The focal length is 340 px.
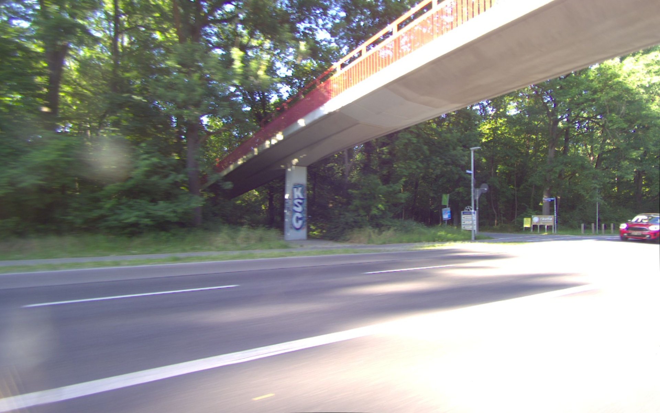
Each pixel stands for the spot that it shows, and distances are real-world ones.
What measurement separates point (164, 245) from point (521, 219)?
3136cm

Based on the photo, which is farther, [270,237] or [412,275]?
[270,237]

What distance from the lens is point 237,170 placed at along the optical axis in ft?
78.5

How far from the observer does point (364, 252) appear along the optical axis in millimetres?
10878

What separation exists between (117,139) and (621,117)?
3554 centimetres

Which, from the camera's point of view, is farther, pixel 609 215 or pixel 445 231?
pixel 609 215

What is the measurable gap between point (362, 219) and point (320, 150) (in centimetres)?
444

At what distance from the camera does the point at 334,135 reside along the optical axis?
621 inches

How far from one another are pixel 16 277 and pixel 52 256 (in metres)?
4.03

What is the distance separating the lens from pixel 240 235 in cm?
1486

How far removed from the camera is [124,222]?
13316mm

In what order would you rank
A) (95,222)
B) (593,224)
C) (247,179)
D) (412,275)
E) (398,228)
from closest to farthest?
(412,275) < (95,222) < (398,228) < (247,179) < (593,224)

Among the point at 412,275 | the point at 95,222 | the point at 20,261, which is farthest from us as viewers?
the point at 95,222

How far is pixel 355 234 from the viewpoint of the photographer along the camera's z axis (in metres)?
18.4

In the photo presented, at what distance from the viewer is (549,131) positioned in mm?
30497

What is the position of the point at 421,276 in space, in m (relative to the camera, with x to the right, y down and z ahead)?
(1.97, 1.42, 7.43)

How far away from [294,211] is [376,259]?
412 inches

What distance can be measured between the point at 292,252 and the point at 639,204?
154 feet

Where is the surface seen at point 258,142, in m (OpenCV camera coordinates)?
(-4.16, -3.58, 18.97)

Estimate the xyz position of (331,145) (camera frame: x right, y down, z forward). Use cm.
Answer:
(-4, -311, 1727)

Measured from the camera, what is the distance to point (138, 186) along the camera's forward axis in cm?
1406

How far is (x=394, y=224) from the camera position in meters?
21.2

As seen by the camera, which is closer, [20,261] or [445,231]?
[20,261]
